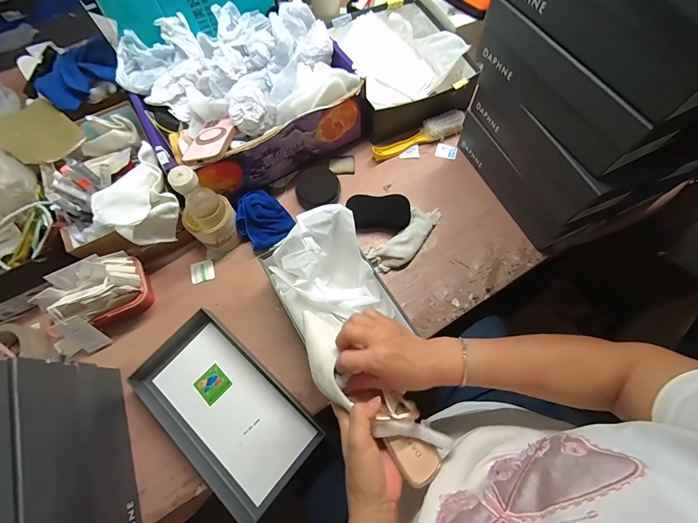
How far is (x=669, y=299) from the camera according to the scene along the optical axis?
35.18 inches

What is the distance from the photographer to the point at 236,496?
475 mm

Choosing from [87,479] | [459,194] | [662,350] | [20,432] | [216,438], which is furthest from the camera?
[459,194]

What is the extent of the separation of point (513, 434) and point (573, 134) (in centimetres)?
40.2

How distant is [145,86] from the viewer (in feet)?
1.971

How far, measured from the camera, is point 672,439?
0.229 metres

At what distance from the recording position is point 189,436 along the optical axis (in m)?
0.510

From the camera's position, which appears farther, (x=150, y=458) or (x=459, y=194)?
(x=459, y=194)

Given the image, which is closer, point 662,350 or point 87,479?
point 662,350

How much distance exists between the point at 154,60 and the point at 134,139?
15.8 cm

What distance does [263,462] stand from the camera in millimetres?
494

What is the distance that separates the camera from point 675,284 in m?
0.865

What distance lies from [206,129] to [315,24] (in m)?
0.289

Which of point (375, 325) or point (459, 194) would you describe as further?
point (459, 194)

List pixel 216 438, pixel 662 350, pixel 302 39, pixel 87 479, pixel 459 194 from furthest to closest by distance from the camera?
pixel 459 194 > pixel 302 39 > pixel 216 438 > pixel 87 479 > pixel 662 350

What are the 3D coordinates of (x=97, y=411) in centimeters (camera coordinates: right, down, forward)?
(-37.8, 22.5, 47.5)

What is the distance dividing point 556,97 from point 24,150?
0.916 metres

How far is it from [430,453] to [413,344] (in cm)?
11.9

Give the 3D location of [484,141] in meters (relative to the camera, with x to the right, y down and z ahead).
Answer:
(0.267, -0.236, 0.621)

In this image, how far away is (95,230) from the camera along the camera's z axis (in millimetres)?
545

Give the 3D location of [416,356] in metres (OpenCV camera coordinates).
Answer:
(0.077, 0.108, 0.360)

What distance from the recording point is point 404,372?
0.345m

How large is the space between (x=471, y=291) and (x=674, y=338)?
0.797 meters
